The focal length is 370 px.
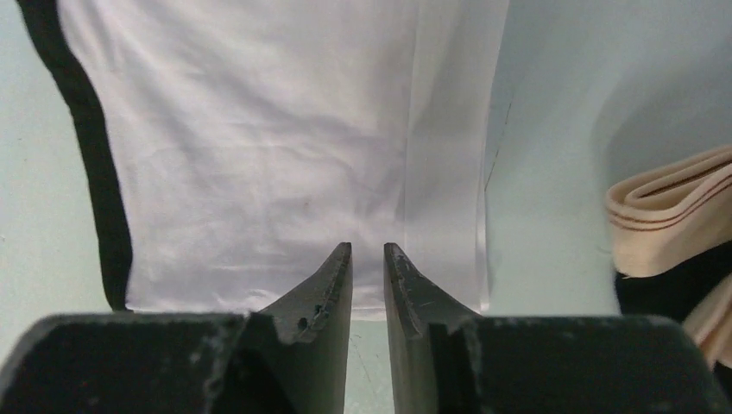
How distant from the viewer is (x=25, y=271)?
222 mm

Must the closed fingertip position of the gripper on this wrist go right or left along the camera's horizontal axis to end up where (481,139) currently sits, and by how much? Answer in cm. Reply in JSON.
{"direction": "right", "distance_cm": 4.8}

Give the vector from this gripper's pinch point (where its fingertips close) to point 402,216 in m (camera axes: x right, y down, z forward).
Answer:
(0.016, -0.014, 0.017)

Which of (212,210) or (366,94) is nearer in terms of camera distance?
(366,94)

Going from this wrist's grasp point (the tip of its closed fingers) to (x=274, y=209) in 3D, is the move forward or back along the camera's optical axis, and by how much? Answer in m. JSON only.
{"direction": "forward", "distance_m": 0.026}

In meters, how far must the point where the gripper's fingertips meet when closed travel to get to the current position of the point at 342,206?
0.030

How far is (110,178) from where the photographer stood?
0.195m

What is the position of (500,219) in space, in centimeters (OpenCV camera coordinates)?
(5.7, 0.5, 16.0)

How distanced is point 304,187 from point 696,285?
0.529 feet

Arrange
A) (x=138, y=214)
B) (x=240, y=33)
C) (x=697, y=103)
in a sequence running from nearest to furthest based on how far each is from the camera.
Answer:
(x=697, y=103) → (x=240, y=33) → (x=138, y=214)

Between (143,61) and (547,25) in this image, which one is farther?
(143,61)

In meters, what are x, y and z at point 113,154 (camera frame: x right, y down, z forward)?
(-0.134, -0.028, 0.193)

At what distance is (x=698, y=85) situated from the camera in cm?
13.7

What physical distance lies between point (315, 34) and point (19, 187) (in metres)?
0.195

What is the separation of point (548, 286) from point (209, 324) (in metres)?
0.159

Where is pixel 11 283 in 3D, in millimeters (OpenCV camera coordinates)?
(-219, 46, 226)

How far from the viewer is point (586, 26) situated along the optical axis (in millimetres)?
141

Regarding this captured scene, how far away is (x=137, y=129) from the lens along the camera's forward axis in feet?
0.619

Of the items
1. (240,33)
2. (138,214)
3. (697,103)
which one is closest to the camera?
(697,103)

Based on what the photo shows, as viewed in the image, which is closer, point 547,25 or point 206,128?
point 547,25

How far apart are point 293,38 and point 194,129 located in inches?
2.60

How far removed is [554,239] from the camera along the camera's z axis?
15.7 cm

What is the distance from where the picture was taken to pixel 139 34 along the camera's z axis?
0.587ft

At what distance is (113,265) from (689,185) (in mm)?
265

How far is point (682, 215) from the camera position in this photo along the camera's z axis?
0.407 ft

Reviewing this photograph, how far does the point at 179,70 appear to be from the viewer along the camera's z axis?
17.8cm

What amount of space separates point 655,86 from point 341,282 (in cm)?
13.9
